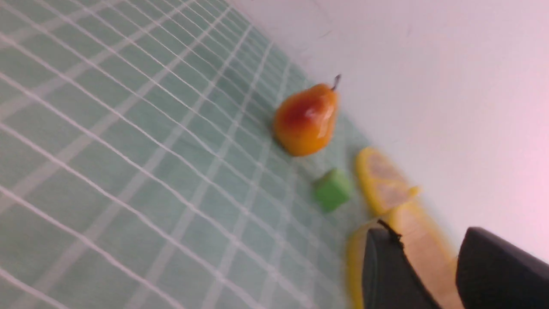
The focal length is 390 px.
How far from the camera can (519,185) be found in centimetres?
73.5

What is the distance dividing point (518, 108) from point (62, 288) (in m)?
0.734

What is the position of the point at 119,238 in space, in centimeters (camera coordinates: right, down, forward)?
(-9.5, 5.2, 24.1)

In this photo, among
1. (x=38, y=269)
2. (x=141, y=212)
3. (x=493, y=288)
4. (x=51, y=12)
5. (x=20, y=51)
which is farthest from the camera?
(x=51, y=12)

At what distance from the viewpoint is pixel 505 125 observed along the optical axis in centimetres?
69.7

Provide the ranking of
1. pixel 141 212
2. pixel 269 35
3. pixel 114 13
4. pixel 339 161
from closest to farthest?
pixel 141 212 → pixel 114 13 → pixel 339 161 → pixel 269 35

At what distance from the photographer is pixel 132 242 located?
0.799 feet

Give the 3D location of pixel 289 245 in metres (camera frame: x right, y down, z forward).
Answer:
(0.013, 0.079, 0.336)

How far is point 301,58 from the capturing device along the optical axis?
2.406 feet

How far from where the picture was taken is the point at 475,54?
665mm

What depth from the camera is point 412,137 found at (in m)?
0.746

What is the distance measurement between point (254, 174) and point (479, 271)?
28.2cm

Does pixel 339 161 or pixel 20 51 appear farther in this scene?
pixel 339 161

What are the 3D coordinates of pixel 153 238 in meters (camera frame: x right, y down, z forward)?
(-0.079, 0.055, 0.256)

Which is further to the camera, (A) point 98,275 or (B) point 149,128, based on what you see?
(B) point 149,128

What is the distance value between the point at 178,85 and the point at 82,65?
0.094 meters

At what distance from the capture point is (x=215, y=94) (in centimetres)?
44.3

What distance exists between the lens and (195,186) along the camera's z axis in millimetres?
316

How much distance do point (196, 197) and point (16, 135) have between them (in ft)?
0.416

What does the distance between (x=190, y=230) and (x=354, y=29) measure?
1.765 feet

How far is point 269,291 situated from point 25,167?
0.593 feet

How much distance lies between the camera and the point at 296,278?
12.39 inches
